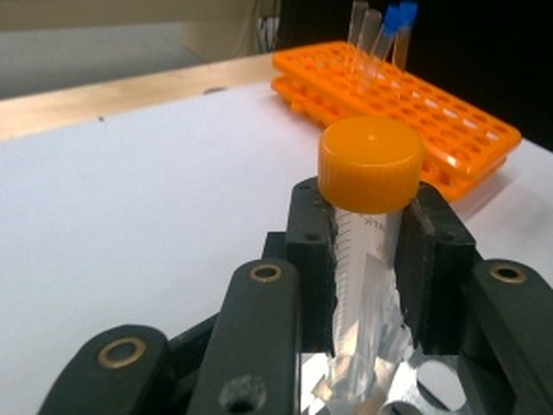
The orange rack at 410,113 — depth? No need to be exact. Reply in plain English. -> I'd estimate 15 in.
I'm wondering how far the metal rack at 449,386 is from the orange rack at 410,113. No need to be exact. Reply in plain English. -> About 11 in, straight-line.
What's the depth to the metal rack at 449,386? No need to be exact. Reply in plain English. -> Around 6 in.
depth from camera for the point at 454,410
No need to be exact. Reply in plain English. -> Roughly 5 in.
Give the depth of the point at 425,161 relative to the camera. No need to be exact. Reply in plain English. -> That's 14 in.
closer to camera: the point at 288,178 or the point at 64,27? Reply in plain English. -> The point at 288,178 is closer to the camera.
